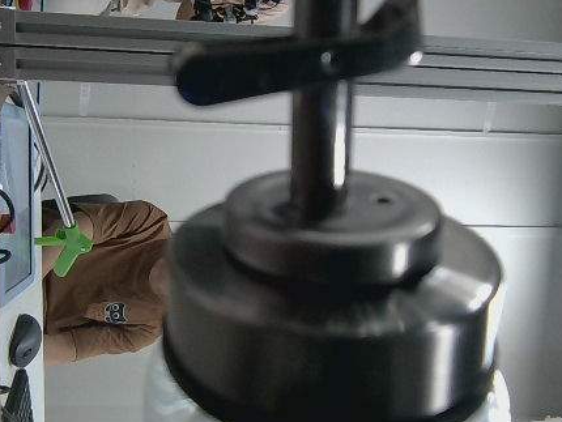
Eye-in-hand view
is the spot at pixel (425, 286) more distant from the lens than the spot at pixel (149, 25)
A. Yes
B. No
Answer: B. No
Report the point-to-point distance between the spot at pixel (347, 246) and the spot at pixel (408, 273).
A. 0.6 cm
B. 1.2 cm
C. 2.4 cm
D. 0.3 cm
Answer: C. 2.4 cm
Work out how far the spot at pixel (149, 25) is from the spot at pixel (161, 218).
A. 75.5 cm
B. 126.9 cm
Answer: B. 126.9 cm
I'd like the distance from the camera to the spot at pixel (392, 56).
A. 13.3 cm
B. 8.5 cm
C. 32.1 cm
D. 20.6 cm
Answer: D. 20.6 cm
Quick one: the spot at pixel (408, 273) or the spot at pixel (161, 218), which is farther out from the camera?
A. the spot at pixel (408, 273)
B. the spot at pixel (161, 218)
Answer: B. the spot at pixel (161, 218)
